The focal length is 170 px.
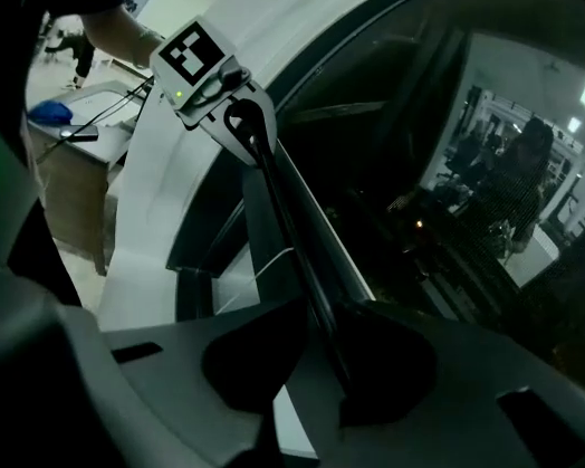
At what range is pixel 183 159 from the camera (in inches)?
16.22

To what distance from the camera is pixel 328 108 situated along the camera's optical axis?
34.1cm

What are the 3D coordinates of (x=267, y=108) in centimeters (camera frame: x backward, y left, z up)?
(-19.9, 4.0, 17.1)

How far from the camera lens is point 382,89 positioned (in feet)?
1.03

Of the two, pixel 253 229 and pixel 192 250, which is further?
pixel 192 250

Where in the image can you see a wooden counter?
(69,196)

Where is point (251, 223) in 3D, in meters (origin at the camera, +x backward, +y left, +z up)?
(-0.231, 0.056, 0.013)

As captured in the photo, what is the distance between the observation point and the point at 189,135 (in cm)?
37.0

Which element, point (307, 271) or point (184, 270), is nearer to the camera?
point (307, 271)

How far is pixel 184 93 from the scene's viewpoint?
14.3cm

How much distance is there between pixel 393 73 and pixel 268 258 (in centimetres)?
53.7

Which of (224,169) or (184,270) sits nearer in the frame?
(224,169)

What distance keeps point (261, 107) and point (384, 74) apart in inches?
14.70

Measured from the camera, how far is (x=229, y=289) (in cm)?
78.7

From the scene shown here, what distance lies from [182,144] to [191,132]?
42mm

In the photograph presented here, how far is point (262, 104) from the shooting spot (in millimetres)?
194

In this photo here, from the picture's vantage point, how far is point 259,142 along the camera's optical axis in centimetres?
23.1

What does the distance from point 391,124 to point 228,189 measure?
0.54 metres
